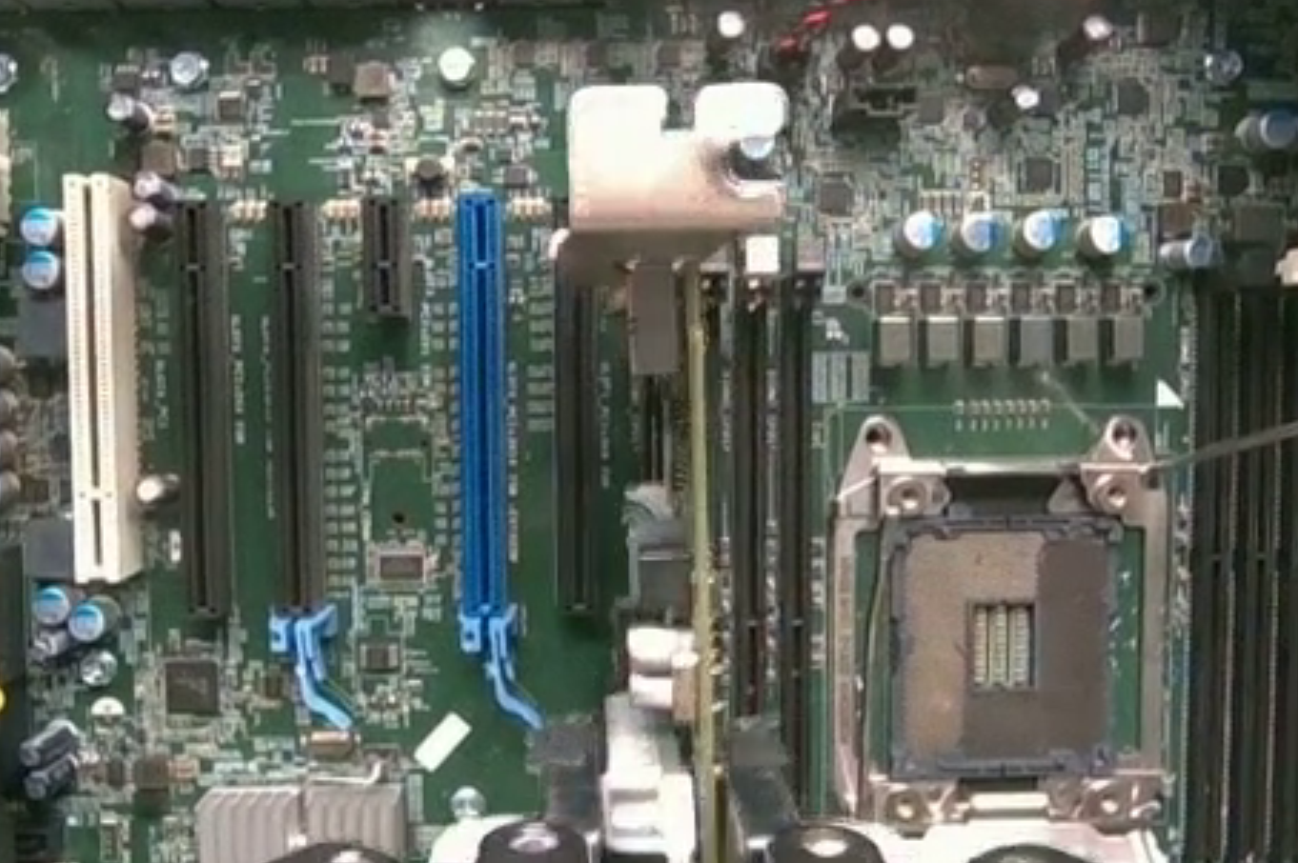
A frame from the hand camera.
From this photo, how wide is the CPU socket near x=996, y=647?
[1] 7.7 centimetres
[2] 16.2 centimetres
[1]
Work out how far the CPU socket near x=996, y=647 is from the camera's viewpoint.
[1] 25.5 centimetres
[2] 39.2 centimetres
[1]
